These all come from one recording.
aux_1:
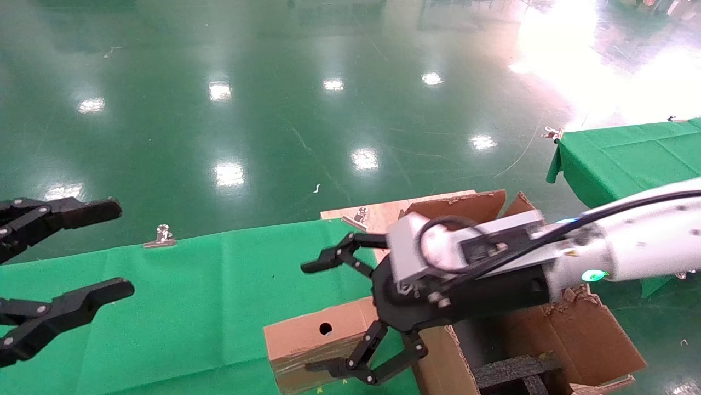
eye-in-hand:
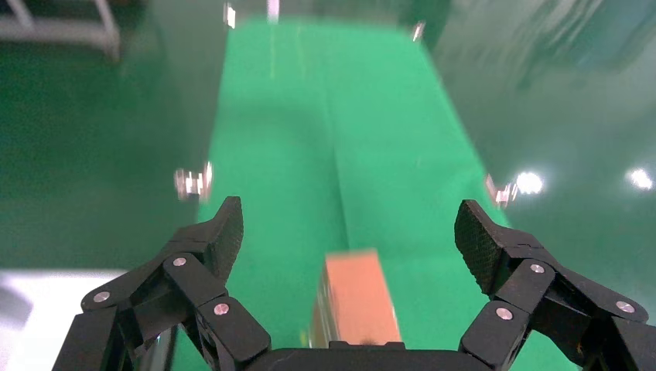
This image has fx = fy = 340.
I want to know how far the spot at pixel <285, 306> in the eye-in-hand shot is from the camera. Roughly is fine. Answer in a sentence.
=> That's 53 cm.
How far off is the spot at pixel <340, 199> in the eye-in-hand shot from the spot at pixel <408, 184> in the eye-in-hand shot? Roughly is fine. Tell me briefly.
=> Looks like 15 cm.
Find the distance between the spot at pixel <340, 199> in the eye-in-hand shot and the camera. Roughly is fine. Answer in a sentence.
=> Its depth is about 67 cm.
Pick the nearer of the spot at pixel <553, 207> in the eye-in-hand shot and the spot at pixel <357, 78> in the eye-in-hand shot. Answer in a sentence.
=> I'd say the spot at pixel <553, 207> in the eye-in-hand shot.
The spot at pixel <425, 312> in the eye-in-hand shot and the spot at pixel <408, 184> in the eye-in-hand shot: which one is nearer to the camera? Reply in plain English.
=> The spot at pixel <425, 312> in the eye-in-hand shot, by the look of it.
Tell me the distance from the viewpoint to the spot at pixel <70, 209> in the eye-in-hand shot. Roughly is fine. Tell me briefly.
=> About 66 cm from the camera.
